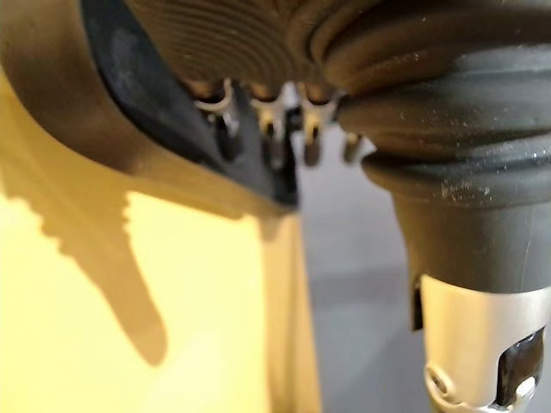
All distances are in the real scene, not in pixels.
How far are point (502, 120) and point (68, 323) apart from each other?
0.118 meters

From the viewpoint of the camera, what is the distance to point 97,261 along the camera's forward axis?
0.297 ft

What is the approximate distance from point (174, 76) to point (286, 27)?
0.078m

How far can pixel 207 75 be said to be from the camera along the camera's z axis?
8.2 cm

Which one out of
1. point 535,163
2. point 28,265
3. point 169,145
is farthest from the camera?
point 169,145

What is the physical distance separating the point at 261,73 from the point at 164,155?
0.053m

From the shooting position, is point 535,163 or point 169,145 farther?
point 169,145

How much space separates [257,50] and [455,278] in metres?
0.073

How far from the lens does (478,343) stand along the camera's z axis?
2.10 inches

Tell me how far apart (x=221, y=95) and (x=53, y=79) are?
0.057m

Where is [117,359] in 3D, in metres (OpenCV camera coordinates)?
(-0.059, 0.051, 0.090)

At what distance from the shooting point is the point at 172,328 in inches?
4.62

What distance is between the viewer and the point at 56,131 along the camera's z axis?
8.6 cm

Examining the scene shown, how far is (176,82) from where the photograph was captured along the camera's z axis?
116 mm

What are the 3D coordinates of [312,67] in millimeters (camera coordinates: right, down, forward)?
(8, -42, 73)

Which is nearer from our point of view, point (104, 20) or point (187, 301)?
point (104, 20)

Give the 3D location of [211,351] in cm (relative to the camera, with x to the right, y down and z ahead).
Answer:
(-4.0, 7.5, 14.2)

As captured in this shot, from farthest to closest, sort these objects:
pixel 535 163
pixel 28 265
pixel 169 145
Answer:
pixel 169 145, pixel 28 265, pixel 535 163

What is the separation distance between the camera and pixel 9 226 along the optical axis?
0.227 feet

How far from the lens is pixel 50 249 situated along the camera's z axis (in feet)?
0.254

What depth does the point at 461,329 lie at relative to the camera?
0.180 ft

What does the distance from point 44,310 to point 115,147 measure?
5.7cm

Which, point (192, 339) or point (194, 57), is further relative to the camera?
point (192, 339)
